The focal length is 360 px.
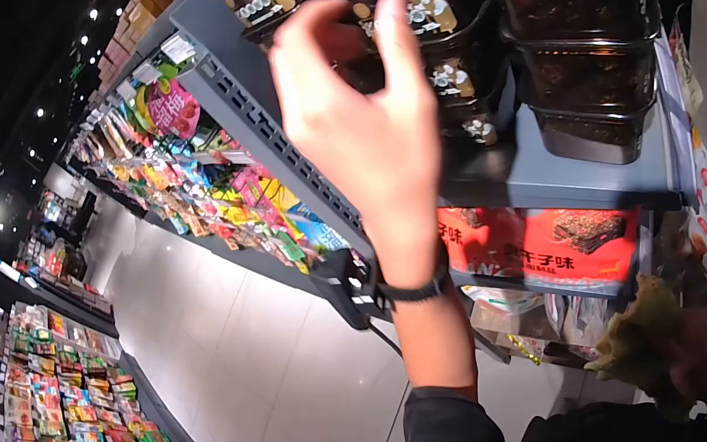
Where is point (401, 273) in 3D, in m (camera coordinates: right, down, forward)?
(0.032, 0.036, 0.242)

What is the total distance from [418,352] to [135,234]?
626.9 centimetres

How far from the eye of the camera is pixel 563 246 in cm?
41.0

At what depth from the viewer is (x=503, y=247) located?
490 millimetres

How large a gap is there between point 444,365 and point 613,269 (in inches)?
11.82

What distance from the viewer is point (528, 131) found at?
12.38 inches

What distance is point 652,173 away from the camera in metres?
0.228

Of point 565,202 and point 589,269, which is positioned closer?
point 565,202

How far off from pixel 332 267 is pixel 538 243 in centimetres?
31.7

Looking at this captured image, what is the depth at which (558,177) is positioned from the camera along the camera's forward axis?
275 millimetres

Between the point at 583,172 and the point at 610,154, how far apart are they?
0.102 feet

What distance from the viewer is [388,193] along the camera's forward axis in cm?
20.0

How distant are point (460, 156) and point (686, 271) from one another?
554 millimetres

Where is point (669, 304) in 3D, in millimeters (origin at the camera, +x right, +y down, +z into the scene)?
(269, 76, 215)

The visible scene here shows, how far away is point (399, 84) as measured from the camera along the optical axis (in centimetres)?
17.4

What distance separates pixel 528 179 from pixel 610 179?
76 mm

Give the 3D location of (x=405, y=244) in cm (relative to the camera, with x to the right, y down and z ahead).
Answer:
(3.2, 1.4, 22.1)

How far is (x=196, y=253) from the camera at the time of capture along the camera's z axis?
11.810ft

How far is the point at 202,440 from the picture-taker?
2.195m

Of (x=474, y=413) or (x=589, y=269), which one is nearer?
(x=474, y=413)
